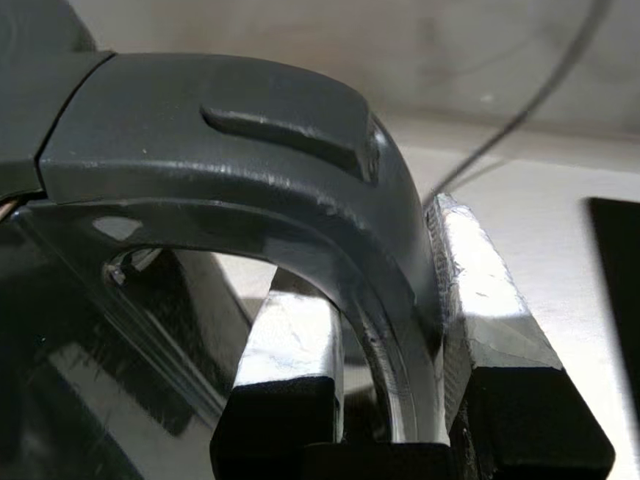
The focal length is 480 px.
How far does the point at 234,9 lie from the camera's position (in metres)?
0.49

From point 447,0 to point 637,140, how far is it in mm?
278

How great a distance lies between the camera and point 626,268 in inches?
19.81

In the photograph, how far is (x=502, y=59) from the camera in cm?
48.3

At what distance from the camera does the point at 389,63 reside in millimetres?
507

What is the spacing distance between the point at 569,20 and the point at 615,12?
0.04 m

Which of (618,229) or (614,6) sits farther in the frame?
(618,229)

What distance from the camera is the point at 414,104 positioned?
1.768 ft

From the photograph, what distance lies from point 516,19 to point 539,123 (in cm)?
12.7

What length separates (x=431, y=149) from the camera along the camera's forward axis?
582 millimetres

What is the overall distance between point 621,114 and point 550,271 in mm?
190

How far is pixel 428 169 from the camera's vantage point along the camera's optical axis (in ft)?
1.93

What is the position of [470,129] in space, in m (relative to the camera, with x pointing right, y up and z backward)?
(0.177, 0.129, -0.552)

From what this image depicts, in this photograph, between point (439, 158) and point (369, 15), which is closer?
point (369, 15)

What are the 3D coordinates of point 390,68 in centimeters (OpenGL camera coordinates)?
(7.6, 18.4, -51.1)

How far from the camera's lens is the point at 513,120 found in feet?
1.75

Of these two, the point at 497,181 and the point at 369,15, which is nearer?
the point at 369,15

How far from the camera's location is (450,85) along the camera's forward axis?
515 mm

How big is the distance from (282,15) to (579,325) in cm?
43.1

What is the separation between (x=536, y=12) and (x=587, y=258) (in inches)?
10.35

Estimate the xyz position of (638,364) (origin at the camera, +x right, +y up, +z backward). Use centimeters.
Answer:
(29.9, -11.7, -43.1)
